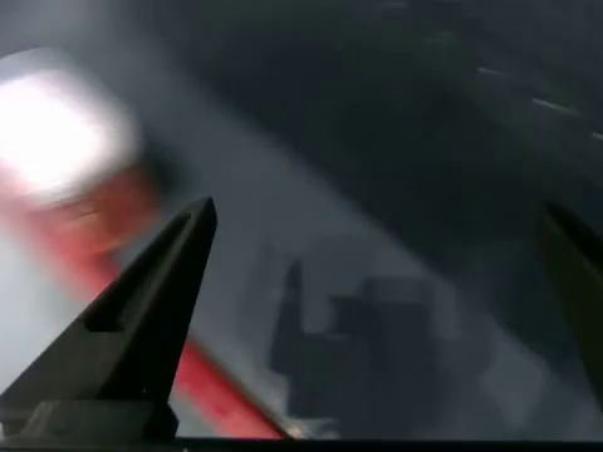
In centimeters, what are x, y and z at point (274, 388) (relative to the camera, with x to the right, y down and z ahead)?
(-1.5, 9.4, 24.2)

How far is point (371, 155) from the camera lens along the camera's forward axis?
32.1 centimetres

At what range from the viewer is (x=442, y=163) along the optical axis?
319 millimetres

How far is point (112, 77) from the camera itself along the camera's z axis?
35.1 cm

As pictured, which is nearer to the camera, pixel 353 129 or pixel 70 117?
pixel 70 117

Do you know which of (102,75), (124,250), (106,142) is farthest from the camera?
(102,75)

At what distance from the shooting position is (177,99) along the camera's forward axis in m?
0.342

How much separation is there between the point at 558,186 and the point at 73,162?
331 millimetres

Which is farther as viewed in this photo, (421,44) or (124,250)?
(421,44)

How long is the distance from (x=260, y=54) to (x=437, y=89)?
0.520ft

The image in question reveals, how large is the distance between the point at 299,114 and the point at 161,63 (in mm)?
126

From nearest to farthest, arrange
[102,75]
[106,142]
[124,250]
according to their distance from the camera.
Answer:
[106,142] → [124,250] → [102,75]

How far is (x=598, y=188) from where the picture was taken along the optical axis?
1.020 feet

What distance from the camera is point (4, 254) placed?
303 mm

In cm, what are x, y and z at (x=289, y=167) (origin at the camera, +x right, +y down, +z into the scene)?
(-0.8, -4.3, 31.4)

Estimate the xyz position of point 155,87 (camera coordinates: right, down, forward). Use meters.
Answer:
(-0.116, -0.112, 0.348)

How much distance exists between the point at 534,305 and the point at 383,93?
207 mm

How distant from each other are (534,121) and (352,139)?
0.149m

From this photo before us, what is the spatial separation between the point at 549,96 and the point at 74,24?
39.9cm

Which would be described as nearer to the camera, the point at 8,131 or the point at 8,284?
the point at 8,131

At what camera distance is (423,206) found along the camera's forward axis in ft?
0.987

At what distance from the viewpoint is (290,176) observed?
31.0 cm

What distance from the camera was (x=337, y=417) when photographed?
0.773ft
